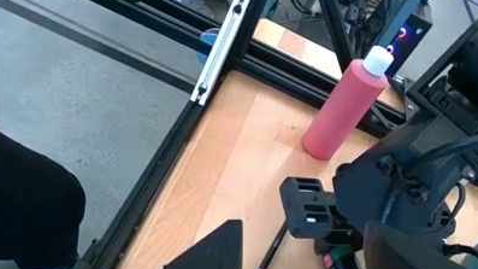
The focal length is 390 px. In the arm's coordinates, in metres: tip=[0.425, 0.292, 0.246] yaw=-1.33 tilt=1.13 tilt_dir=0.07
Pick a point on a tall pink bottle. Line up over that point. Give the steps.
Tall pink bottle: pixel (363, 83)
Going straight down, the gripper lands: below the image
Offset right in the image ≈ 0.144 m
Offset up in the image ≈ 0.313 m
Image right, in the arm's axes = (cos(yaw), sin(yaw)) = (cos(-1.33), sin(-1.33)) = (0.238, -0.971)
Image up, in the arm's axes = (-sin(yaw), cos(yaw)) = (0.971, 0.238)
Move = offset right * image right + offset up * image up = 0.144 * (0.238, -0.971) + 0.313 * (0.971, 0.238) = (0.338, -0.065) m
Goal = tip + move = (0.425, 0.292) + (0.338, -0.065) = (0.763, 0.227) m
Length of the move = sqrt(0.338^2 + (-0.065)^2) = 0.344 m
Lined up to begin with (within 0.02 m)? 0.344 >= 0.02, so no
